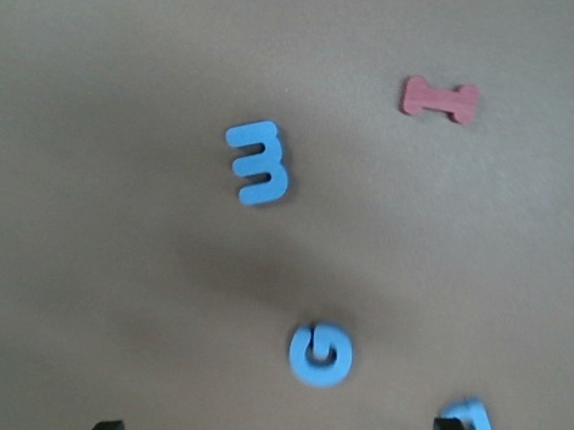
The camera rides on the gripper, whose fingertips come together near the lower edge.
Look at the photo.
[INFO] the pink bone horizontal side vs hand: right
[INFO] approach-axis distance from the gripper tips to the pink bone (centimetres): 8.5
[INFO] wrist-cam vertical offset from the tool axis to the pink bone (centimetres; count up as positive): +11.3
